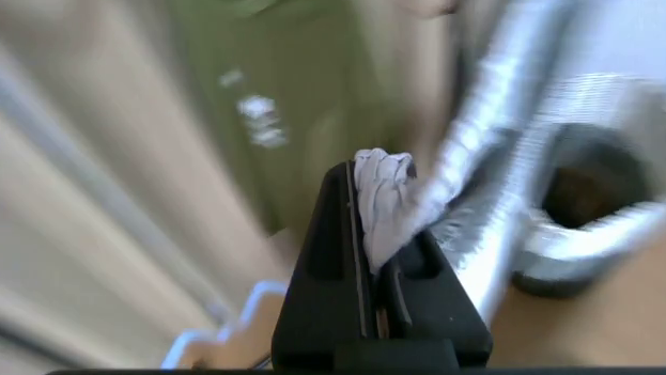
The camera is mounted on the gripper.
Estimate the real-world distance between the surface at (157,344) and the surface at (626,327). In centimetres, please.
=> 124.0 centimetres
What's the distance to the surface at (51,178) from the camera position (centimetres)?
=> 58.2 centimetres
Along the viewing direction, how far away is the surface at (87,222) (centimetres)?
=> 67.0 centimetres
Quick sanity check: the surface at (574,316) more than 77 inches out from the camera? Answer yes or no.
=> no
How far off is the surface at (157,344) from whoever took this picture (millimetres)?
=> 989 millimetres
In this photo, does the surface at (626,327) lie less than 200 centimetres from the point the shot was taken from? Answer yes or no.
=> yes
